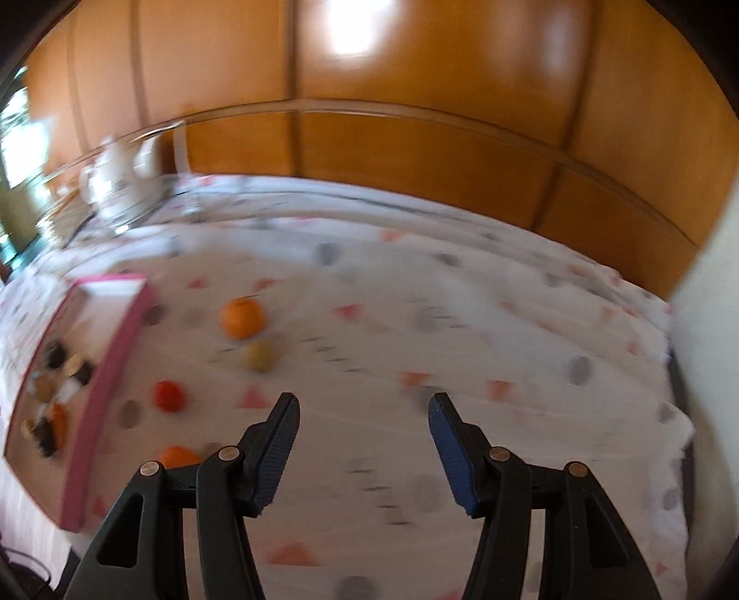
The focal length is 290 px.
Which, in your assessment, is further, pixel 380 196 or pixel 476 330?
pixel 380 196

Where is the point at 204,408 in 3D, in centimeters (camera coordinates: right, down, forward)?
(-13.9, 7.7, 21.2)

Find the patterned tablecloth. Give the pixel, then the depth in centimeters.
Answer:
(462, 323), 29.0 centimeters

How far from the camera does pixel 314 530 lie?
16.2cm

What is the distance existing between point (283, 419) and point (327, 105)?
1.374 ft

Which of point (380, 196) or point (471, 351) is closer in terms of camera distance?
point (471, 351)

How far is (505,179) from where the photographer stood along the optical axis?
33.5cm

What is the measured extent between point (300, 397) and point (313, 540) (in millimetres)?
120

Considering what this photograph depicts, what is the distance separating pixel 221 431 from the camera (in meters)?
0.20

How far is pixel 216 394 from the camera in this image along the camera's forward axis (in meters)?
0.22

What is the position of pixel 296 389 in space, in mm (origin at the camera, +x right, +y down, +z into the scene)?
(-58, 59, 235)

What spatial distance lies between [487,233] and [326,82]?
323 millimetres

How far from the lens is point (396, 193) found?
40.1 centimetres

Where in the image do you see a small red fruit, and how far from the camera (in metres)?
(169, 396), 0.194 metres

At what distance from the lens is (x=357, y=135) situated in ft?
1.15

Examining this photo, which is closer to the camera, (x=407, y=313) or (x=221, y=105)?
(x=407, y=313)

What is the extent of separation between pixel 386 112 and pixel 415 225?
17.2cm

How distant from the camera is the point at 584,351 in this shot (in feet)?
0.74

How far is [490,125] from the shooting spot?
0.28 metres
